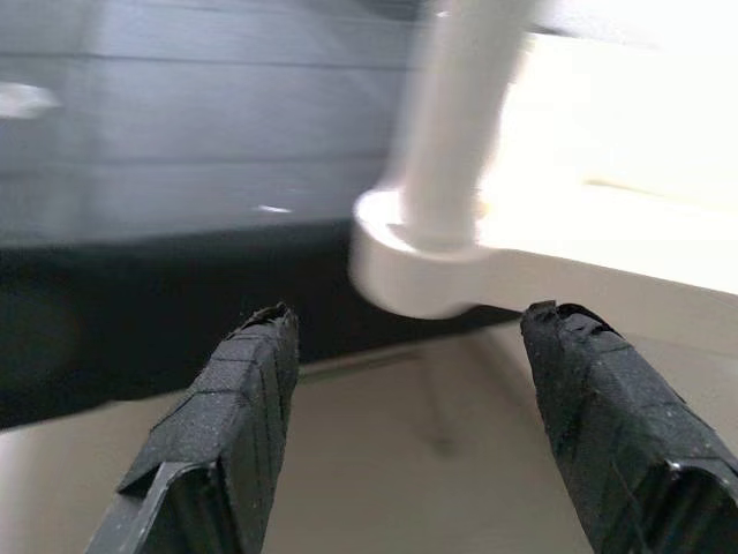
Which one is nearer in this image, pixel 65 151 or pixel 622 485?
pixel 622 485

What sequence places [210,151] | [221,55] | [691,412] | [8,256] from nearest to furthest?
[691,412] < [8,256] < [210,151] < [221,55]

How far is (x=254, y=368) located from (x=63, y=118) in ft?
0.979

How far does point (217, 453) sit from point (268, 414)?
18 millimetres

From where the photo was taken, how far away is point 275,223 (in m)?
0.249

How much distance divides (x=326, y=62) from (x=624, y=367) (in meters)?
0.467

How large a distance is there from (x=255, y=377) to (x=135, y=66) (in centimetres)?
39.0

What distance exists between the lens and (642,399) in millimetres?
66

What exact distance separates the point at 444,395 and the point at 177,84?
0.685 m

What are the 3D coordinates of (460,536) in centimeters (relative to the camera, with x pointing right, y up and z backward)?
(14.6, -42.2, -75.0)

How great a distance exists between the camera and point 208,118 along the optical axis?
329 millimetres

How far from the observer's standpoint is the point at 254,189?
0.271m

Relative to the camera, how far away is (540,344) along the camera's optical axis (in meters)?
0.093

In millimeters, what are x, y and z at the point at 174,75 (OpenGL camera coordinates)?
(-158, 160, -375)

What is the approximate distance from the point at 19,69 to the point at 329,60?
0.265 m

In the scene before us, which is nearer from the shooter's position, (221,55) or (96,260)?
(96,260)

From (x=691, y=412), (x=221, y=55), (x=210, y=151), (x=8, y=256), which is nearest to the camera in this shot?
(x=691, y=412)

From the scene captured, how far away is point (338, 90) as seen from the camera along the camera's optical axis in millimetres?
418

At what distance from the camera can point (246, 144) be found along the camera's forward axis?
0.310 meters

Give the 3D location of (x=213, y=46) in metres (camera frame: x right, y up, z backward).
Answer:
(-0.149, 0.216, -0.443)

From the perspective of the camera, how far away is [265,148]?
1.022 feet

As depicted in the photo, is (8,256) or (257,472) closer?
(257,472)

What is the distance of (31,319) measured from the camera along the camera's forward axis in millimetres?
200
